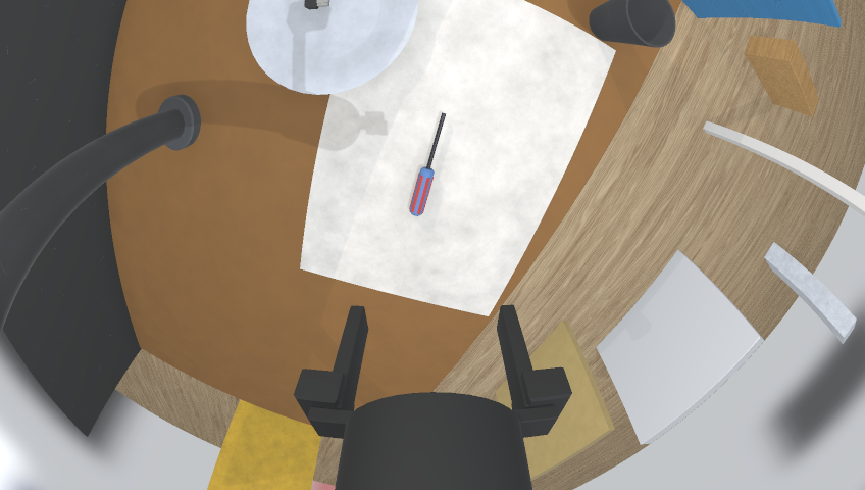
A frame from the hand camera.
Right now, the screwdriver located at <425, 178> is 294 millimeters from the gripper tips.
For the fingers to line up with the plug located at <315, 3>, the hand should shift 145 millimeters left.
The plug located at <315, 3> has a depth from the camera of 297 millimeters.
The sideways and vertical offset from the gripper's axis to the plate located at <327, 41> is 134 millimeters left and 168 millimeters up.
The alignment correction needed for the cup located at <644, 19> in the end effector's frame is 272 millimeters right and 223 millimeters up.
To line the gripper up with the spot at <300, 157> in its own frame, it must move 7 millimeters up.
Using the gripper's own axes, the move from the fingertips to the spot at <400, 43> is 38 millimeters left, 154 millimeters up and 292 millimeters forward.
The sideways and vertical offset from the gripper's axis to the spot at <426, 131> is 6 millimeters left and 36 millimeters up.
